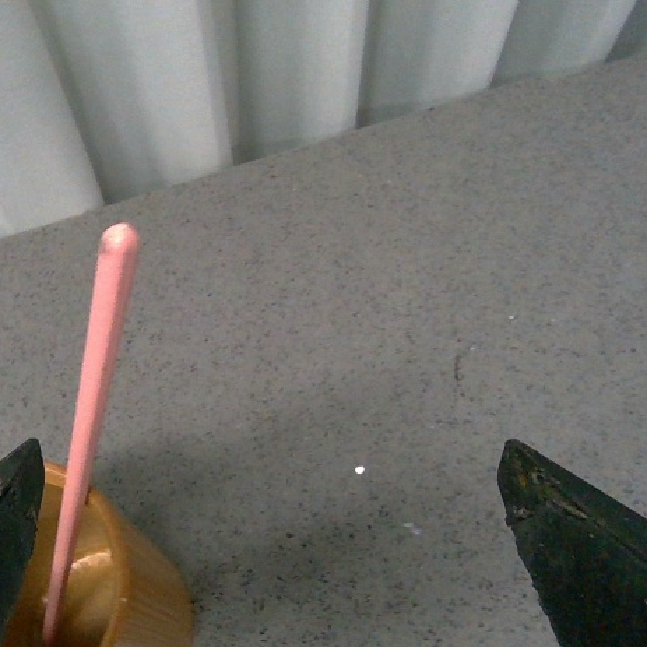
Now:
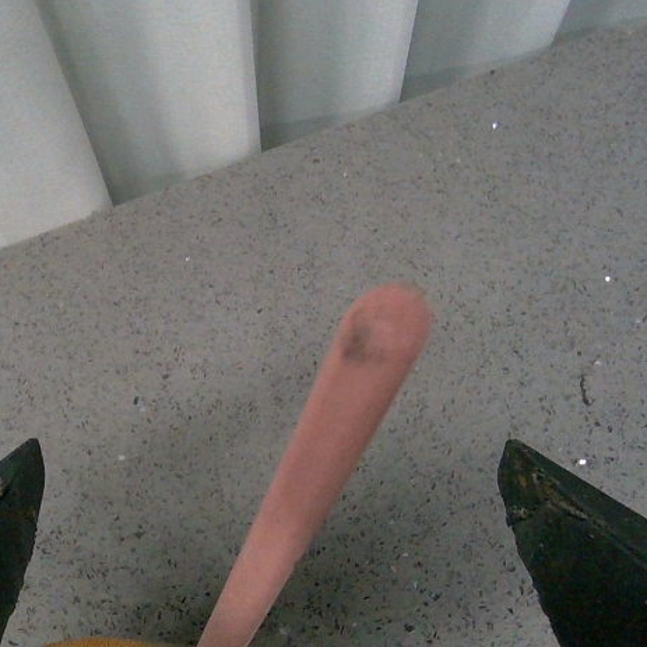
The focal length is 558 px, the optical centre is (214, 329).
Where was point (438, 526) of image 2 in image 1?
[325, 464]
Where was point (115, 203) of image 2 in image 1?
[106, 203]
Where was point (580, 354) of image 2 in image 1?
[460, 340]
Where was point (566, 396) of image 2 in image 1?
[442, 372]
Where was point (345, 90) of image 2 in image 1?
[306, 117]
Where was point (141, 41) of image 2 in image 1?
[129, 74]
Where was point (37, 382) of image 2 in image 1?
[28, 340]
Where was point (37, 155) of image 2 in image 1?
[41, 161]
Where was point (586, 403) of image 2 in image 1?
[456, 379]
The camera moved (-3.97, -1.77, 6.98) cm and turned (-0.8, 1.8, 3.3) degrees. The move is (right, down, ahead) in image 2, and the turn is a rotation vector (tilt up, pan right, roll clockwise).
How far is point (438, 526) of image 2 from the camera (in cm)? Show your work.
Same point in image 1: (325, 464)
Lens distortion: small
Corrected for the turn = (325, 464) rotated by (0.8, -1.8, -3.3) degrees = (314, 449)
Disparity in x = 314 − 438 = -124 px
Pixels from centre = 314 − 214 = 100 px
Depth = (focal length × move right − pixels from centre × move ahead) / disparity = (558 × (-3.97) − 100 × 6.98) / (-124) = (-2215.26 − 698) / (-124) = -2913.26 / (-124) = 23.5 cm
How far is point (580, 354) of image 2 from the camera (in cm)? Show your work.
Same point in image 1: (460, 340)
Lens distortion: small
Corrected for the turn = (460, 340) rotated by (0.8, -1.8, -3.3) degrees = (439, 319)
Disparity in x = 439 − 580 = -141 px
Pixels from centre = 439 − 214 = 225 px
Depth = (focal length × move right − pixels from centre × move ahead) / disparity = (558 × (-3.97) − 225 × 6.98) / (-141) = (-2215.26 − 1570.5) / (-141) = -3785.76 / (-141) = 26.8 cm
